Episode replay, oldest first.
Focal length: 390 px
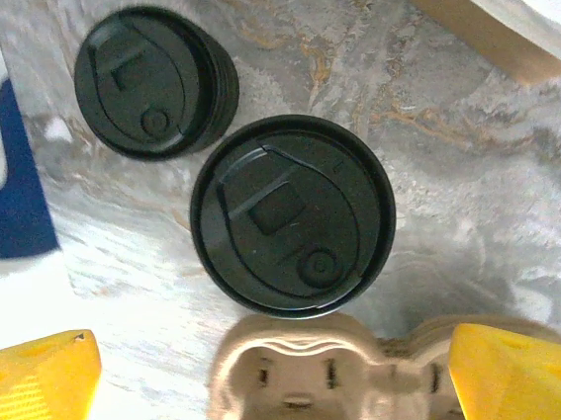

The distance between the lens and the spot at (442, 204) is 27 cm.
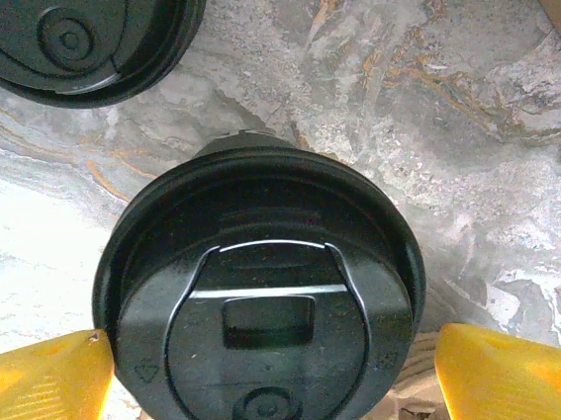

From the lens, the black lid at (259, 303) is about 8 cm away.
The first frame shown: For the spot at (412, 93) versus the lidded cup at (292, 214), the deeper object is the spot at (412, 93).
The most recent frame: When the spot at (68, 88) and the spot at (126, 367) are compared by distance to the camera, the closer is the spot at (126, 367).
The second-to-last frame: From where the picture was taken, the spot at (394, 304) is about 28 cm away.
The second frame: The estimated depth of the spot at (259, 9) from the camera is 17 cm.
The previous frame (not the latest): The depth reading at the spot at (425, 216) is 27 cm.
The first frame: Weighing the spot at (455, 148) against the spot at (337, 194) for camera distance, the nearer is the spot at (337, 194).
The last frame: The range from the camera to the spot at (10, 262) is 21 cm.
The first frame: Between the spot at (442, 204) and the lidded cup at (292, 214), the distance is 16 cm.
